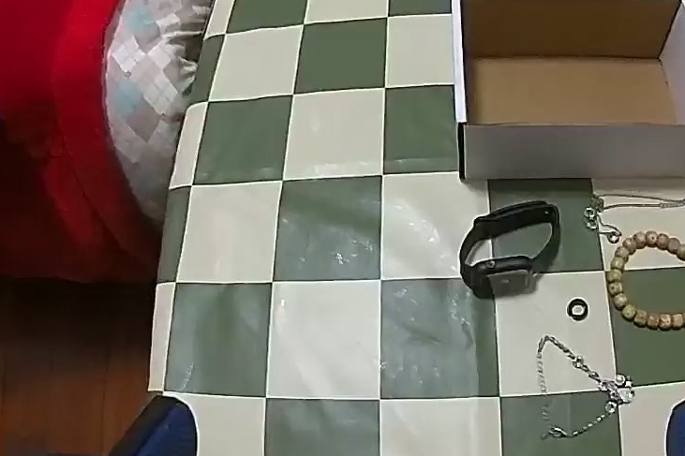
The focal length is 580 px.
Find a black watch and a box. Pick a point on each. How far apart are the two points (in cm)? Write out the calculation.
Black watch: at (509, 275), depth ≈ 37.2 cm
Box: at (566, 80), depth ≈ 43.6 cm
Difference across the image ≈ 15.8 cm
Depth difference = 43.6 − 37.2 = 6.4 cm
Total distance = √(difference across the image² + depth difference²) = √(15.8² + 6.4²) = 17.0 cm
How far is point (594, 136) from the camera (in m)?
0.352
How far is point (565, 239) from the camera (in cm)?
38.5
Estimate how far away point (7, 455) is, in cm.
75.1
